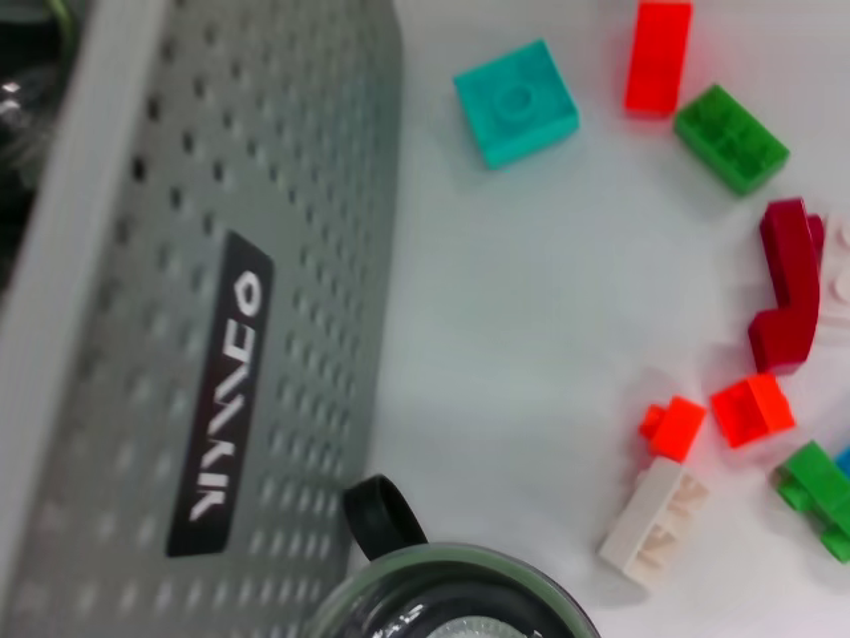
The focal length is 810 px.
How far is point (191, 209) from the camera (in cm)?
13.4
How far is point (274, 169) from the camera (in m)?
0.166
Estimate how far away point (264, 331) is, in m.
0.162
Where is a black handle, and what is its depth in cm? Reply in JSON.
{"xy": [376, 517], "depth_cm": 20.1}
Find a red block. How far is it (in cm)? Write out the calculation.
Pixel: (659, 57)
Edge pixels: (631, 53), (685, 62)
Size in the image = √((685 - 631)² + (62 - 53)²) = 55 px
Real size ≈ 1.6 cm
Distance from the camera = focal length · real size / size in the image = 810 · 1.6 / 55 = 23.6 cm
